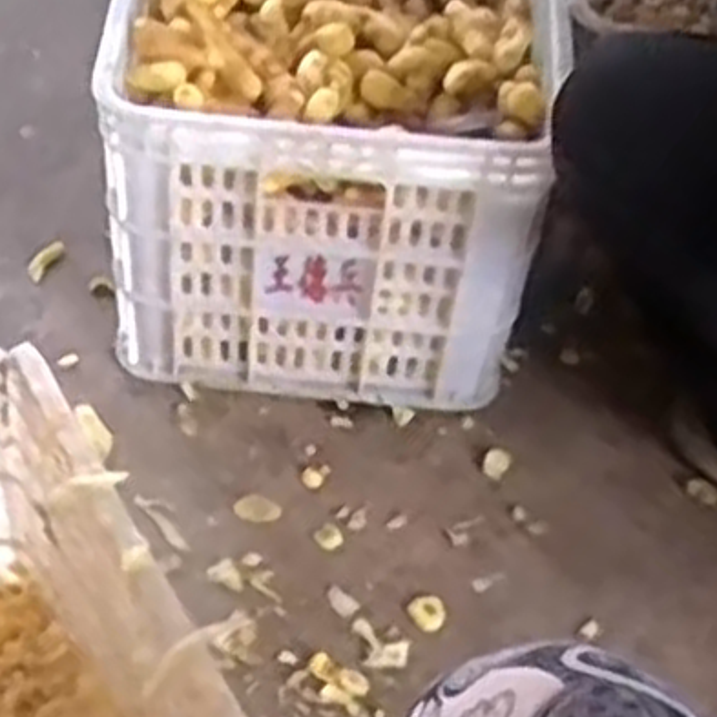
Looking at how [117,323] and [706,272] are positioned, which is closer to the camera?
[706,272]

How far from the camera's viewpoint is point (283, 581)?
102.6 centimetres

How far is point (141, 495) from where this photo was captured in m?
1.073

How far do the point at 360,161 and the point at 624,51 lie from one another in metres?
0.210

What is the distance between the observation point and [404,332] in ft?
3.577

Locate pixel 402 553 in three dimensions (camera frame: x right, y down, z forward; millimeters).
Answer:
(35, 158, 1049)

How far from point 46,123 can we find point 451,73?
46.8 centimetres

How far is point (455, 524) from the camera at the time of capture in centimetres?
107.0

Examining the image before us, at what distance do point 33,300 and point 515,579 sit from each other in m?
0.505

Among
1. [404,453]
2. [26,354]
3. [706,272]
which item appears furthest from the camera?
[404,453]

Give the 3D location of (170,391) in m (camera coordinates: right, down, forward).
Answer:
(-0.165, 0.029, 1.139)

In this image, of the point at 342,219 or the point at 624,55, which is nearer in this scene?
the point at 624,55

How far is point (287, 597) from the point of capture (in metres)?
1.018

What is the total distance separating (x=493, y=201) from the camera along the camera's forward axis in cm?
98.0

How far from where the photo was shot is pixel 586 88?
853 millimetres

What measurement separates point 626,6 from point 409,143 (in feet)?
1.781

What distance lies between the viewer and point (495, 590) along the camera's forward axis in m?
1.035

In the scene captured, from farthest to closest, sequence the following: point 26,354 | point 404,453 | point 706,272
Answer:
point 404,453 → point 706,272 → point 26,354

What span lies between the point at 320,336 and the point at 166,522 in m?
0.201

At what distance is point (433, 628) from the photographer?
100.0 centimetres

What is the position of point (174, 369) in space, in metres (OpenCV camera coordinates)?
(-0.161, 0.010, 1.134)

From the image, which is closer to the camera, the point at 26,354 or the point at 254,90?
the point at 26,354

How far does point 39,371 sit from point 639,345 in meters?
0.553
